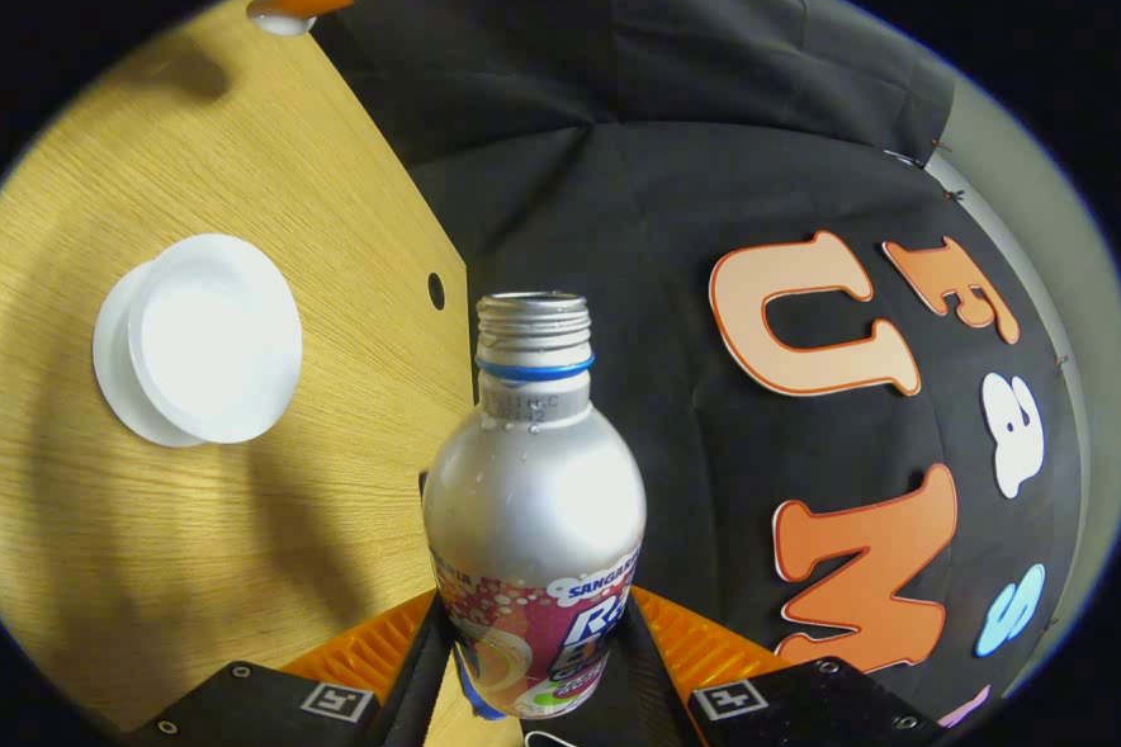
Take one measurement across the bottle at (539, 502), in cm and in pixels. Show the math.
Real size ≈ 5.8 cm
Edge pixels: (425, 525), (641, 482)
Size in pixels = √((641 − 425)² + (525 − 482)²) = 220 px
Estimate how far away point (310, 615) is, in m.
0.216
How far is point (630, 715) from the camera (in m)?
0.424
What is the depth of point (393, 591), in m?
0.321
